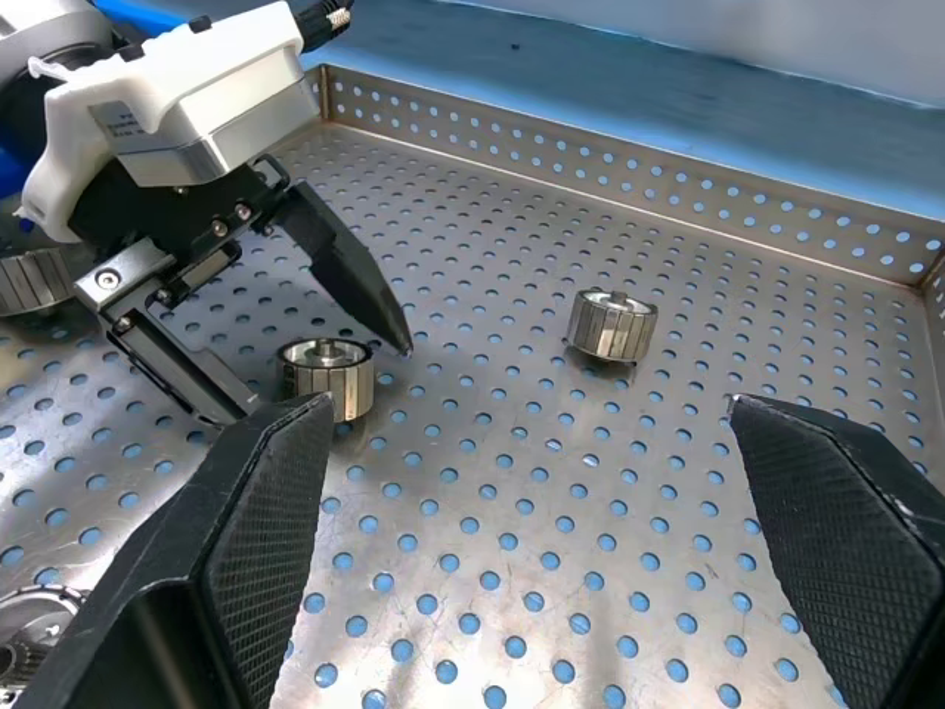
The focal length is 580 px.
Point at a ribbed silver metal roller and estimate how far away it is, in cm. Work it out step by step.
Position in the image: (612, 325)
Edge pixels: (572, 312), (650, 338)
Apparent size = √((650 − 572)² + (338 − 312)²) = 82 px
Physical size ≈ 3.5 cm
Depth = focal length × physical size ÷ apparent size = 580 × 3.5 ÷ 82 = 24.8 cm
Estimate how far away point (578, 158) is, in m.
0.364
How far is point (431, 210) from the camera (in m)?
0.340
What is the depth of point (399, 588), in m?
0.178
